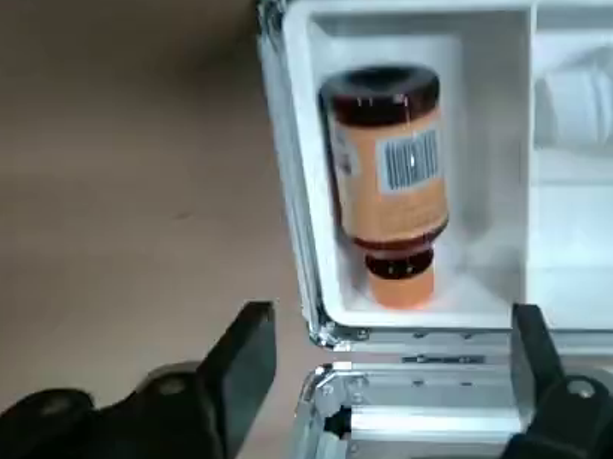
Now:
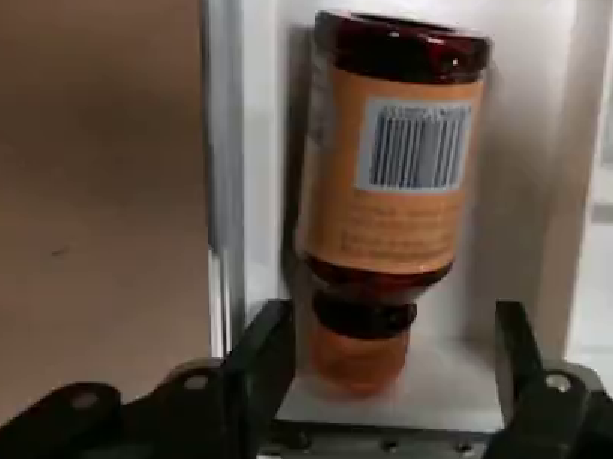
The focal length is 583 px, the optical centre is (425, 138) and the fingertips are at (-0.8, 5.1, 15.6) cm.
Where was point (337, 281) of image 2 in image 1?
[378, 249]
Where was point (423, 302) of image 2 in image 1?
[436, 244]
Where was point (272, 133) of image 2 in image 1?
[317, 147]
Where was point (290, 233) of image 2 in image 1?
[340, 219]
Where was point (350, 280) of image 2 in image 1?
[387, 247]
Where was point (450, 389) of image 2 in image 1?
[462, 299]
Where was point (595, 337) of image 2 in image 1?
[560, 259]
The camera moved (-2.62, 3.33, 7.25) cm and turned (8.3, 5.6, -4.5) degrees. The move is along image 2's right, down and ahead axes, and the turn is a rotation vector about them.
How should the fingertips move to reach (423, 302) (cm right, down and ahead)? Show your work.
Same point in image 1: (436, 244)
Lens distortion: small
With the camera's turn undone = (436, 244) rotated by (-8.3, -5.6, 4.5) degrees = (366, 333)
Parallax in x = 366 − 423 = -57 px
Pixels from centre = 366 − 425 = -59 px
Depth = (focal length × move right − pixels from centre × move ahead) / parallax = (583 × (-2.62) − (-59) × 7.25) / (-57) = (-1527.46 − (-427.75)) / (-57) = -1099.71 / (-57) = 19.3 cm
Right of the camera = (x − centre x) × depth / focal length = (423 − 425) × 19.3 / 583 = -0.1 cm
Down from the camera = (y − centre y) × depth / focal length = (302 − 138) × 19.3 / 583 = 5.4 cm
From the fingertips = (right, down, depth) − fingertips = (-0.1, 5.4, 19.3) − (-0.8, 5.1, 15.6) = (0.7, 0.3, 3.7) cm
Is that point where the fingertips would close? no
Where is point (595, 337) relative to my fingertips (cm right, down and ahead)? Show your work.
Same point in image 1: (560, 259)
Lens distortion: small
With the camera's turn undone = (560, 259) rotated by (-8.3, -5.6, 4.5) degrees = (492, 356)
Parallax in x = 492 − 595 = -103 px
Pixels from centre = 492 − 425 = 67 px
Depth = (focal length × move right − pixels from centre × move ahead) / parallax = (583 × (-2.62) − 67 × 7.25) / (-103) = (-1527.46 − 485.75) / (-103) = -2013.21 / (-103) = 19.5 cm
Right of the camera = (x − centre x) × depth / focal length = (595 − 425) × 19.5 / 583 = 5.7 cm
Down from the camera = (y − centre y) × depth / focal length = (337 − 138) × 19.5 / 583 = 6.7 cm
From the fingertips = (right, down, depth) − fingertips = (5.7, 6.7, 19.5) − (-0.8, 5.1, 15.6) = (6.5, 1.6, 3.9) cm
Is that point where the fingertips would close? no
